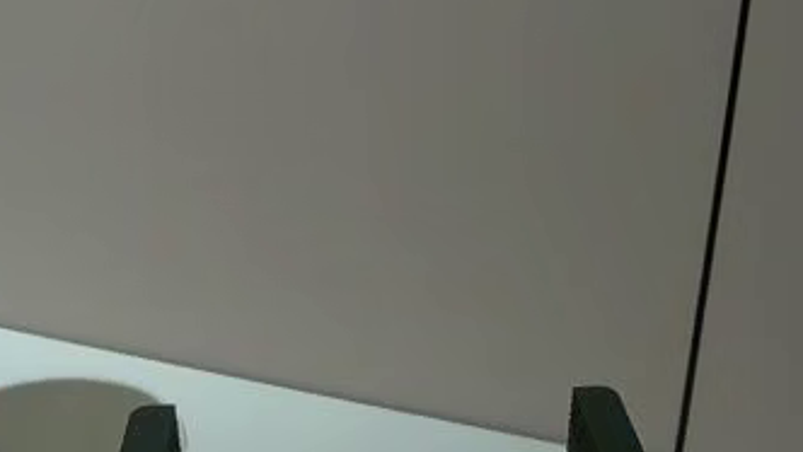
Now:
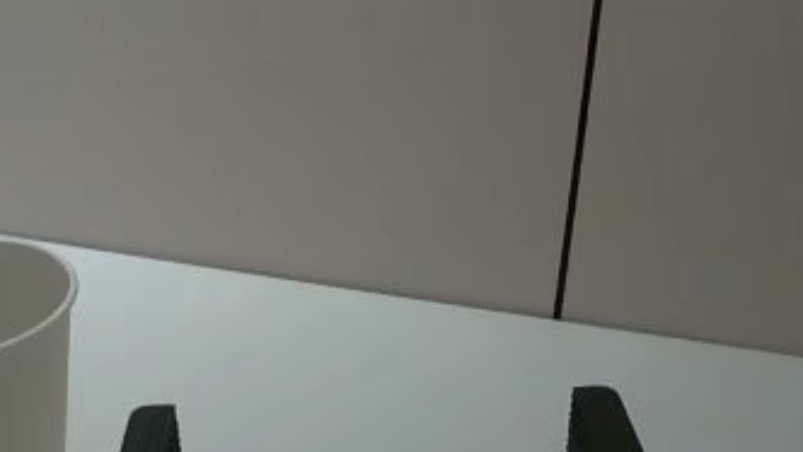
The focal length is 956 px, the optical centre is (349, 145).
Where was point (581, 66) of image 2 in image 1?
[709, 199]
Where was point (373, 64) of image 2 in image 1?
[485, 188]
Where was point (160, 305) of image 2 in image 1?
[255, 433]
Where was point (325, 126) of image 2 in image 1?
[431, 251]
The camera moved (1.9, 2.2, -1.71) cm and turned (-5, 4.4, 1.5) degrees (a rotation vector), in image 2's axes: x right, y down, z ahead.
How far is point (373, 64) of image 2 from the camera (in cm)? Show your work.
In image 1: (485, 188)
Lens distortion: small
Corrected for the turn = (485, 188) rotated by (5, -4.4, -1.5) degrees = (411, 102)
Parallax in x = 411 - 373 = 38 px
Pixels from centre = 411 - 349 = 62 px
Depth = (focal length * move right - pixels from centre * move ahead) / parallax = (956 * 1.9 - 62 * (-1.71)) / 38 = (1816.4 - (-106.02)) / 38 = 1922.42 / 38 = 50.6 cm
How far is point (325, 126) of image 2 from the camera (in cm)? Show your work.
In image 1: (431, 251)
Lens distortion: small
Corrected for the turn = (431, 251) rotated by (5, -4.4, -1.5) degrees = (359, 166)
Parallax in y = 166 - 126 = 40 px
Pixels from centre = 166 - 145 = 21 px
Depth = (focal length * move down - pixels from centre * move ahead) / parallax = (956 * 2.2 - 21 * (-1.71)) / 40 = (2103.2 - (-35.91)) / 40 = 2139.11 / 40 = 53.5 cm
